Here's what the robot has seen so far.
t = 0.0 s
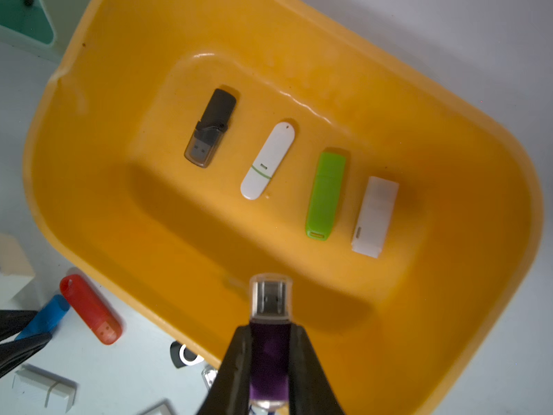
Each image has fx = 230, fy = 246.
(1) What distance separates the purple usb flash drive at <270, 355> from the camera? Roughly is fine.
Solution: 0.09 metres
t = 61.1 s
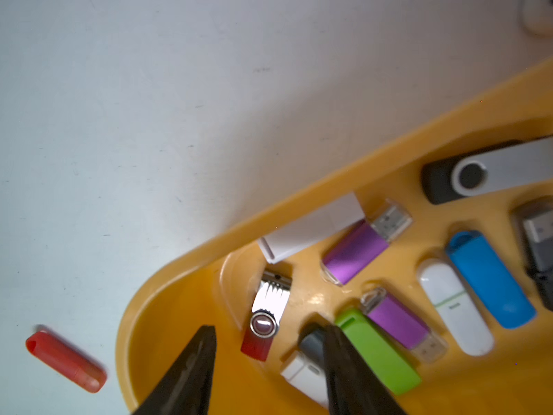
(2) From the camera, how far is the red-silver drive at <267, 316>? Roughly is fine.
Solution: 0.13 metres
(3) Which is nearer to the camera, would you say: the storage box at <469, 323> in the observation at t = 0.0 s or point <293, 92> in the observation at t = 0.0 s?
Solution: the storage box at <469, 323> in the observation at t = 0.0 s
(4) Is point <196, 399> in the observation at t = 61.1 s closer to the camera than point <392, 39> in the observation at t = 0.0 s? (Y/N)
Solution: Y
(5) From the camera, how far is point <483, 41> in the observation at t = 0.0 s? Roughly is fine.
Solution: 0.17 metres
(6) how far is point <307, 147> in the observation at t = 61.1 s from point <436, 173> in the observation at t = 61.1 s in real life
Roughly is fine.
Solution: 0.06 metres
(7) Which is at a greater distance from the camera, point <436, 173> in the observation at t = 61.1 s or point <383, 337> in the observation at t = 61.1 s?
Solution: point <383, 337> in the observation at t = 61.1 s
